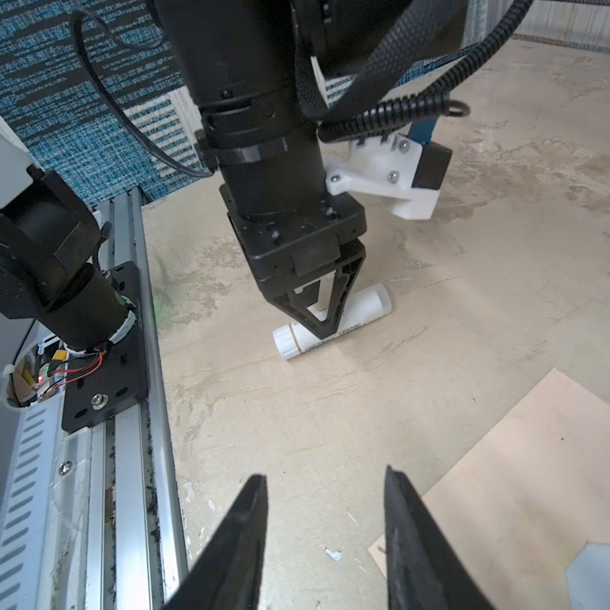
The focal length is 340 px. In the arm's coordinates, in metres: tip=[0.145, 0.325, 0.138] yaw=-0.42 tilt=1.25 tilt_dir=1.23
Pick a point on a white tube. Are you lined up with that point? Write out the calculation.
White tube: at (368, 306)
Spot straight below the gripper: (374, 576)
Gap right in the image ≈ 0.013 m
Gap up in the image ≈ 0.161 m
Image right, in the arm's axes = (cos(yaw), sin(yaw)) = (cos(-0.42), sin(-0.42)) = (0.913, -0.408)
Image up, in the arm's axes = (-sin(yaw), cos(yaw)) = (0.408, 0.913)
Move = gap right · image right + gap up · image up = 0.013 · (0.913, -0.408) + 0.161 · (0.408, 0.913) = (0.078, 0.142) m
Goal = tip + move = (0.145, 0.325) + (0.078, 0.142) = (0.223, 0.467) m
Length of the move = √(0.078² + 0.142²) = 0.162 m
Lined up (within 0.02 m)? 0.162 ≥ 0.02, so no
